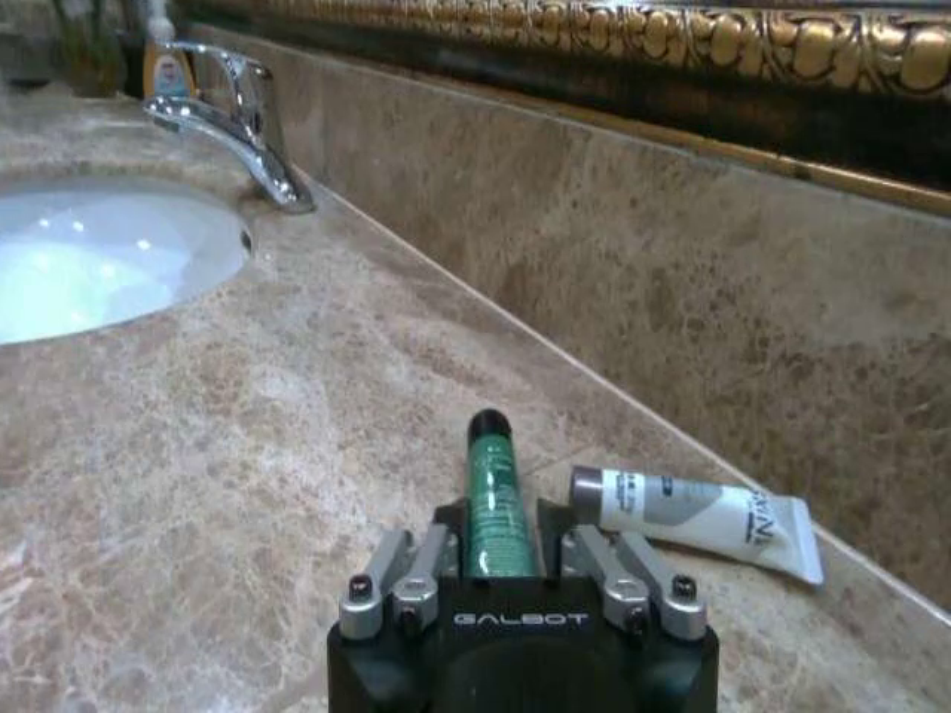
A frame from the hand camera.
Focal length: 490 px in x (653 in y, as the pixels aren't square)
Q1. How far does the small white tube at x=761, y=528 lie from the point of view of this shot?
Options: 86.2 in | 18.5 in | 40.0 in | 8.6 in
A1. 8.6 in

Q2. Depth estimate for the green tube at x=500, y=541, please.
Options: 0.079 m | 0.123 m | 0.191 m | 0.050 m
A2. 0.191 m

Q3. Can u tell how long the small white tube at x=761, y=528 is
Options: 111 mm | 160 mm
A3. 111 mm

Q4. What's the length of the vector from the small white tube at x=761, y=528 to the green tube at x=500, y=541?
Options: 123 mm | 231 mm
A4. 123 mm

